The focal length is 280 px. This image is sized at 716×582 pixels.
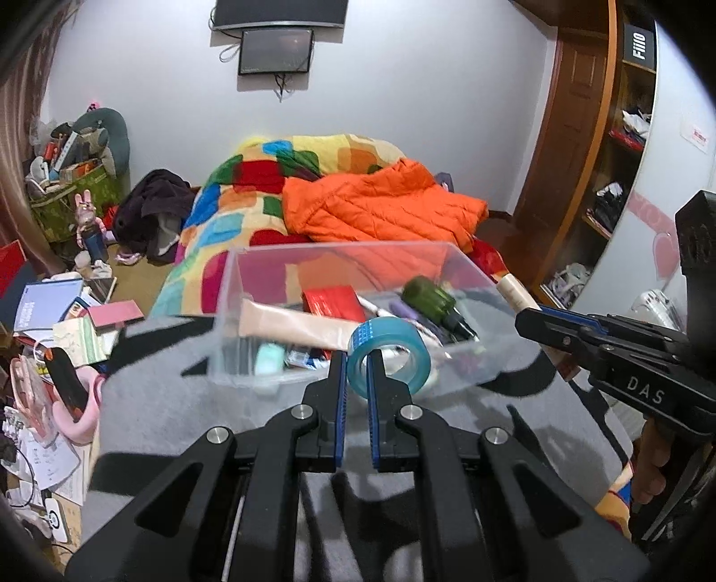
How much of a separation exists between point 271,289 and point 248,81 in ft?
5.10

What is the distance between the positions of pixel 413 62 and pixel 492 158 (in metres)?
1.04

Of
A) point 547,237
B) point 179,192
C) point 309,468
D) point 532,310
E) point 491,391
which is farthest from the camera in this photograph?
point 547,237

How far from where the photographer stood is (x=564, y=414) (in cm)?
21.2

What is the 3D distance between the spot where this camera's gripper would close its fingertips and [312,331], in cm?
11.9

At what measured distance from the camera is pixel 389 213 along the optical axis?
0.58 metres

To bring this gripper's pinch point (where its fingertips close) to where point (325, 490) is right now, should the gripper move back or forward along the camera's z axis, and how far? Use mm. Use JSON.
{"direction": "forward", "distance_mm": 23}

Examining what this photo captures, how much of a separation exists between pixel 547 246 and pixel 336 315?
225.3cm

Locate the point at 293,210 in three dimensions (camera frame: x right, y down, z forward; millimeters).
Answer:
(-155, -188, 628)

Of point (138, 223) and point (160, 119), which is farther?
point (160, 119)

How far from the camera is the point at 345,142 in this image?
83.7 centimetres

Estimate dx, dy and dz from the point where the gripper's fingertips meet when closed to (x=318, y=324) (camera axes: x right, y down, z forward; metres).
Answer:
(-0.036, -0.003, 0.115)

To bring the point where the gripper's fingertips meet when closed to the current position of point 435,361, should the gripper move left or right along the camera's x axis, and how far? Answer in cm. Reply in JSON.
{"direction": "right", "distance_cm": 5.4}

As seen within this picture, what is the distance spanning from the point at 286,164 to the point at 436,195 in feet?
1.52

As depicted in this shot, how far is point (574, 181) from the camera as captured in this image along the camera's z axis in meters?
1.47

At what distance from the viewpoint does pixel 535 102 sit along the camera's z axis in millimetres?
1560

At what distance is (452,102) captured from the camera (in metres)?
1.51

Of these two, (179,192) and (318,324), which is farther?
(179,192)

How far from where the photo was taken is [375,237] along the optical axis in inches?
22.36

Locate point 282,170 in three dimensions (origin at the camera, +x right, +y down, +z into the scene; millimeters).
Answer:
(-231, -358, 756)

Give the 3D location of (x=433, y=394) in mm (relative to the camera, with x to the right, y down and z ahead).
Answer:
(66, 91, 221)

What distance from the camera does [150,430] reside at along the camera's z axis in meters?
0.15

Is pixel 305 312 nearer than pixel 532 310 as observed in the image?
No

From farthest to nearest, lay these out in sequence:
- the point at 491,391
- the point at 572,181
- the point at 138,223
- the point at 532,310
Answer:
the point at 572,181
the point at 138,223
the point at 491,391
the point at 532,310

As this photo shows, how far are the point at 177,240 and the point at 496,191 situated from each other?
7.883ft

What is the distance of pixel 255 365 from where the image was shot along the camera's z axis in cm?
22.2

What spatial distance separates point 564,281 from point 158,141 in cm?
255.8
